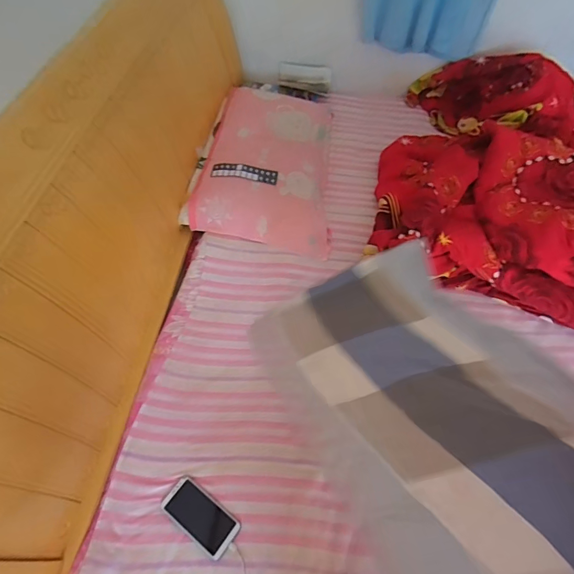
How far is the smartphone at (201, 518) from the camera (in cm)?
78.1
